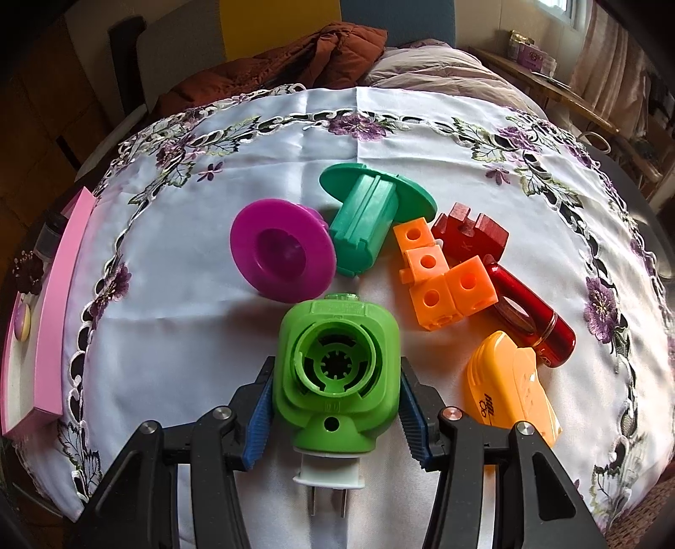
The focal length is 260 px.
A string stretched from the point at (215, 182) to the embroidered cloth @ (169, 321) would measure 5 inches.
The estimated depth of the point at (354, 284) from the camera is 6 inches.
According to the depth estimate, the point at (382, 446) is 4 inches from the camera.
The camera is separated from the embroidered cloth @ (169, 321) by 5 inches.
